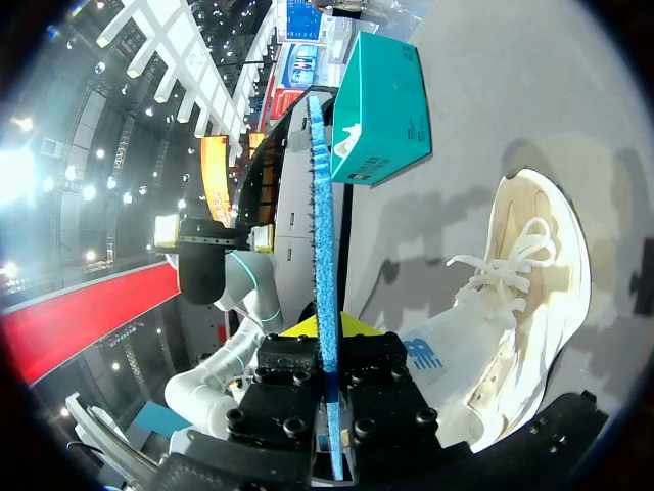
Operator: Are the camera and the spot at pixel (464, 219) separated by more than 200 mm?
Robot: Yes
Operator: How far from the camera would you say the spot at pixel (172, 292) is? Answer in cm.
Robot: 543.5 cm or so.
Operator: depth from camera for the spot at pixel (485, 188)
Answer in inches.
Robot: It's 8.7 in away.
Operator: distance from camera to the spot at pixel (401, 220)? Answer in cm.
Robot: Approximately 47.6 cm.
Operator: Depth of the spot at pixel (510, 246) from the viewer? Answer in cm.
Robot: I'd say 12.4 cm.
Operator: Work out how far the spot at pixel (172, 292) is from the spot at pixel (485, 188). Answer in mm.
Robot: Close to 7700 mm.
